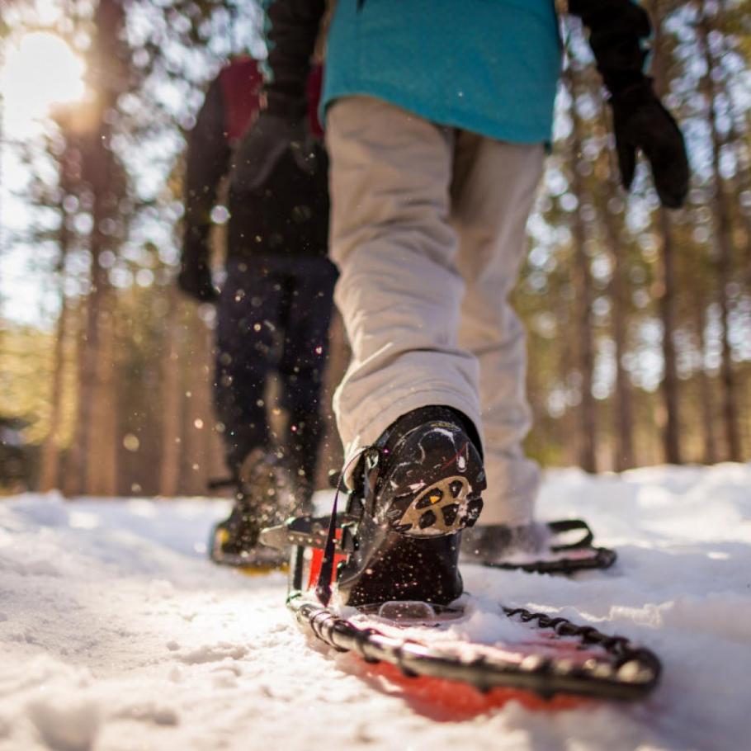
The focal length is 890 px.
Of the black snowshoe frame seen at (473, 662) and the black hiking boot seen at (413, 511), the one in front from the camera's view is the black snowshoe frame.
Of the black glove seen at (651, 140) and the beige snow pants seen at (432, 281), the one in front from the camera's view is the beige snow pants.
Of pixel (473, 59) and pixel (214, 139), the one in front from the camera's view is pixel (473, 59).
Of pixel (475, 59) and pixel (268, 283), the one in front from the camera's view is pixel (475, 59).
